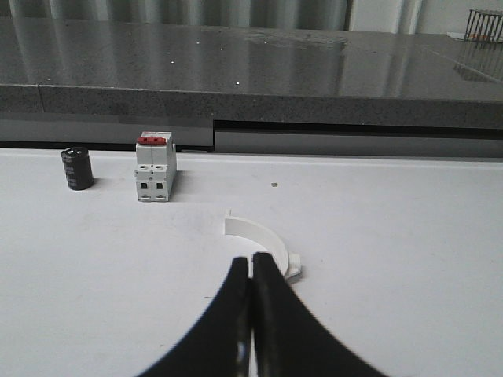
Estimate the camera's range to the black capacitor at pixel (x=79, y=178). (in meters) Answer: 0.466
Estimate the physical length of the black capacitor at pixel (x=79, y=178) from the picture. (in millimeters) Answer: 52
